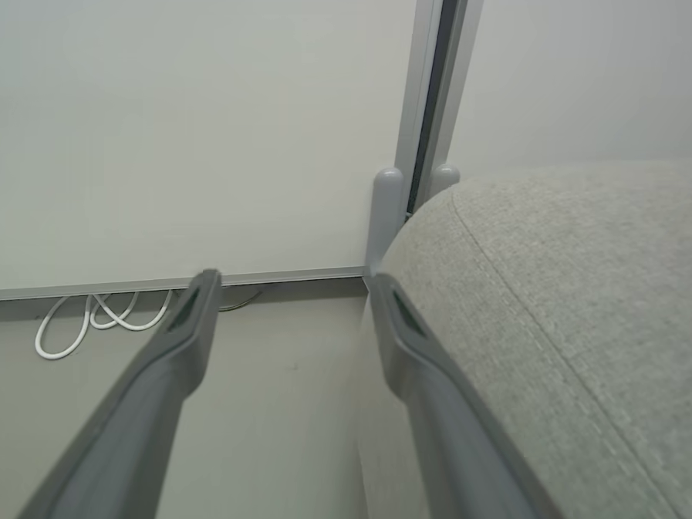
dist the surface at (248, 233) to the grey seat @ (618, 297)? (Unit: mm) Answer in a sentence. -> The 3D distance between the surface at (248, 233) and the grey seat @ (618, 297) comes to 448mm.
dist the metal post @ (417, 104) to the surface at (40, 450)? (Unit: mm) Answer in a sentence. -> The 3D distance between the metal post @ (417, 104) and the surface at (40, 450) comes to 614mm.
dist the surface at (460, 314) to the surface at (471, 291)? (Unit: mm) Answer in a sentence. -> The 3D distance between the surface at (460, 314) and the surface at (471, 291) comes to 12mm.
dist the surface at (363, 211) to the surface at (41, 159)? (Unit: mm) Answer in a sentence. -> The 3D distance between the surface at (363, 211) and the surface at (41, 159) comes to 414mm.
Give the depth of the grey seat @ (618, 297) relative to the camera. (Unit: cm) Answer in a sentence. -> The grey seat @ (618, 297) has a depth from the camera of 14.7cm.
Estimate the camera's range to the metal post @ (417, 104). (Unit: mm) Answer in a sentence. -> From the lens, the metal post @ (417, 104) is about 475mm away.
